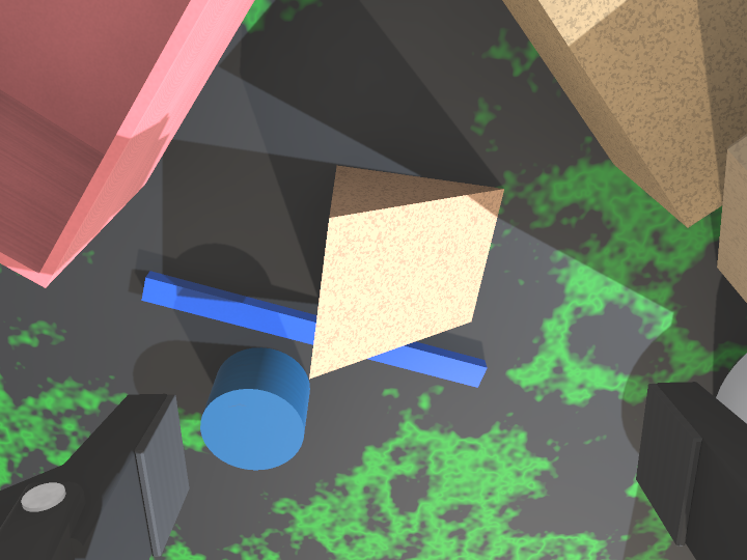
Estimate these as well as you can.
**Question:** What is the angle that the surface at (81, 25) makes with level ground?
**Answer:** 0°.

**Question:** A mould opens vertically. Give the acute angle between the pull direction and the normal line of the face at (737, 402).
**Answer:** 82°.

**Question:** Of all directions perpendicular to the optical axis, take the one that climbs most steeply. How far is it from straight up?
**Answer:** 63°.

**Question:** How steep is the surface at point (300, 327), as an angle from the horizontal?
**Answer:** 0°.

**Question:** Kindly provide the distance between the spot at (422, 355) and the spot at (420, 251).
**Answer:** 0.05 meters.

